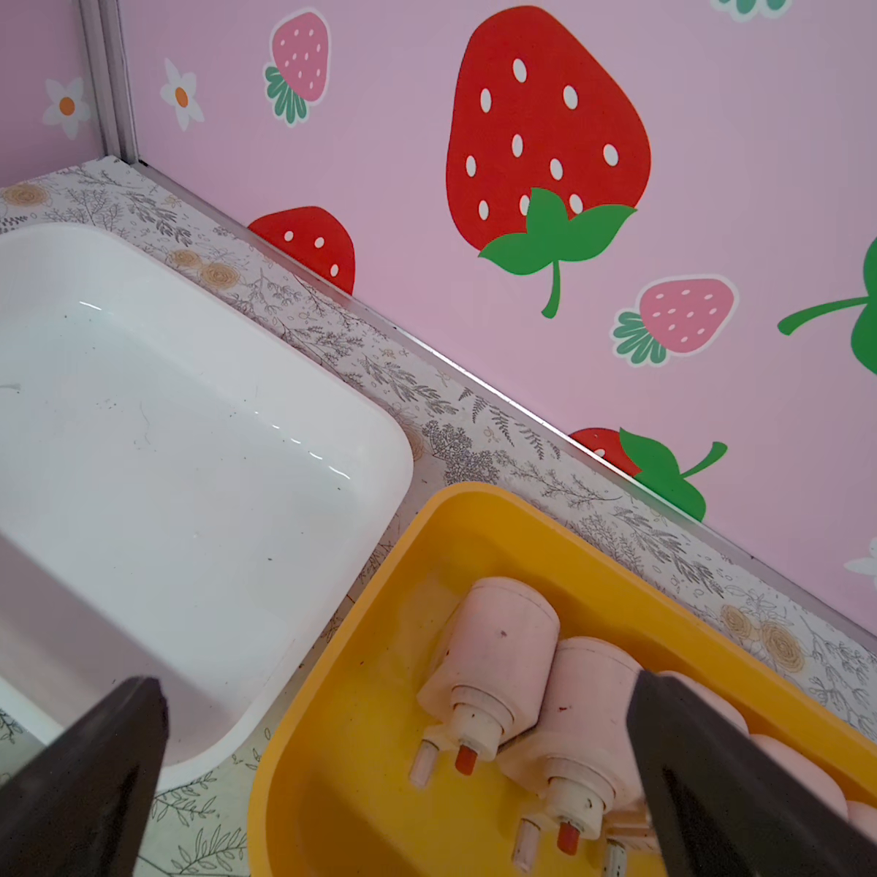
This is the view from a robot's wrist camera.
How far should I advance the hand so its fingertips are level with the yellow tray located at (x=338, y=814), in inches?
3.5 in
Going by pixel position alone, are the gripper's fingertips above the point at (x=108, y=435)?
no
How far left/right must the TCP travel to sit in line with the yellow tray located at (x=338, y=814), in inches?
left 1.3 in
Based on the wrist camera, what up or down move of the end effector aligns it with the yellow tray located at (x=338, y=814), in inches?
down 8.1 in
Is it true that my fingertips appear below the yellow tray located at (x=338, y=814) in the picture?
no
